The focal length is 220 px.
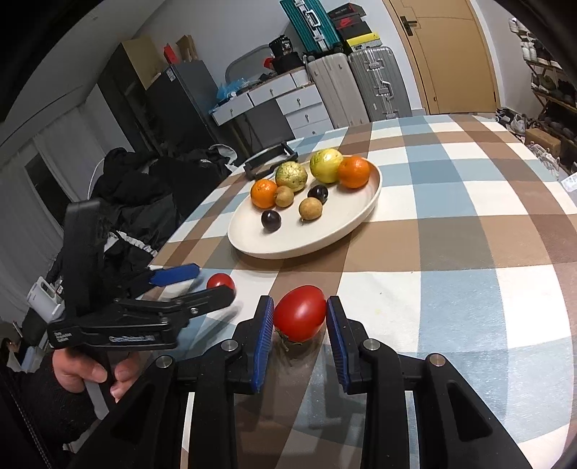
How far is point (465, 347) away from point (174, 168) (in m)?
0.950

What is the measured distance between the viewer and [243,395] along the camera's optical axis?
0.443 feet

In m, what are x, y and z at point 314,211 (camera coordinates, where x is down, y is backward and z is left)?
(-0.041, -0.237, -0.017)

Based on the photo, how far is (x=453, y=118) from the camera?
340 mm

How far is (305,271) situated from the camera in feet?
0.671

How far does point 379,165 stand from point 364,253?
17.2 centimetres

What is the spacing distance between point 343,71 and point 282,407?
5.928ft

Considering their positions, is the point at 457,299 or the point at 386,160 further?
the point at 386,160

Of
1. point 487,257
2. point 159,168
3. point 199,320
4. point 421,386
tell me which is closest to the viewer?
point 421,386

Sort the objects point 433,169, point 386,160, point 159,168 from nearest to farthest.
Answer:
1. point 433,169
2. point 386,160
3. point 159,168

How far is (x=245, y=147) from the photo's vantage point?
2152 millimetres

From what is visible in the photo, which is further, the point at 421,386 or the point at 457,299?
the point at 457,299

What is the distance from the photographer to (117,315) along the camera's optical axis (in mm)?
105

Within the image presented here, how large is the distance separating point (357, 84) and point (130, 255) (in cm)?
175.2

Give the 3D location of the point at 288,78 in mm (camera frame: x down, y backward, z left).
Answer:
(-1350, -1356, 82)

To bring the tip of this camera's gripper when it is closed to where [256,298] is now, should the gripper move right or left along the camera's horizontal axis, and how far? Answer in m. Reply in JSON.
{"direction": "left", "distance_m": 0.041}

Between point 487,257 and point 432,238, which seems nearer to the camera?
point 487,257

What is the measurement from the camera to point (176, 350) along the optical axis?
0.192 m

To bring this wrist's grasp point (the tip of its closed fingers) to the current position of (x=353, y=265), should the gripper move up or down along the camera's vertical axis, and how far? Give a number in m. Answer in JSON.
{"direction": "up", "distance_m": 0.023}

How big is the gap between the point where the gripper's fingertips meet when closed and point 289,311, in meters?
0.017

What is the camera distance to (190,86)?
4.954 ft

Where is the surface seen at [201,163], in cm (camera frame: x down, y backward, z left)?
(-37.0, -83.0, 41.9)

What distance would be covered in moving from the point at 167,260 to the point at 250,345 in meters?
0.357

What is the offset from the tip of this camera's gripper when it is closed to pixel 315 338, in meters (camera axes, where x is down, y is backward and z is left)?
(0.027, -0.022, -0.011)

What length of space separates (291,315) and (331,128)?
71.71 inches

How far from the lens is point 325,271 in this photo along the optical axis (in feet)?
0.635

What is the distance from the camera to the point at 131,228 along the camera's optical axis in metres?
0.611
